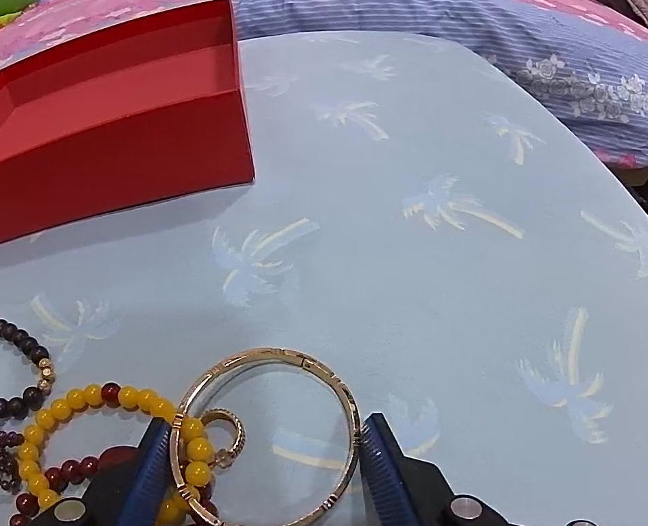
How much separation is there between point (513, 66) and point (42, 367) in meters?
0.513

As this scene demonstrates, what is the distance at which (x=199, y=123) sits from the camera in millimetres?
173

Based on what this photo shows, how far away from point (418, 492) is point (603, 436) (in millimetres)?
89

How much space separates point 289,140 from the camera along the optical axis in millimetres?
230

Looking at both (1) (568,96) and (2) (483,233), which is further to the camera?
(1) (568,96)

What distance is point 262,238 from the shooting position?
17.8 centimetres

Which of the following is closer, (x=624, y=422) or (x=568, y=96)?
(x=624, y=422)

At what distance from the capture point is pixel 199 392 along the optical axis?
0.130 m

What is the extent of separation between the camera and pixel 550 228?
0.183 m

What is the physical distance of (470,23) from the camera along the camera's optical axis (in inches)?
15.95

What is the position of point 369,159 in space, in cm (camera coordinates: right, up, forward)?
(2.4, 5.4, 21.5)

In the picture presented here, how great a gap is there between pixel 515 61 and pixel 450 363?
429 millimetres

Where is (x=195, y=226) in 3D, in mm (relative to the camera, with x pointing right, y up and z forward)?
(-57, 17, 186)

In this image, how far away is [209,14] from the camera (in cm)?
33.3

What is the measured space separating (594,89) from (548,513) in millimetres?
507

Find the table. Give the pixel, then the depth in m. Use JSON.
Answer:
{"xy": [472, 287], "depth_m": 0.159}

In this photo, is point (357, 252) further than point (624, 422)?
Yes

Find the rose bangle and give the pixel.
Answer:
(270, 441)

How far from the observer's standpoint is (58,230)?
19.1 centimetres
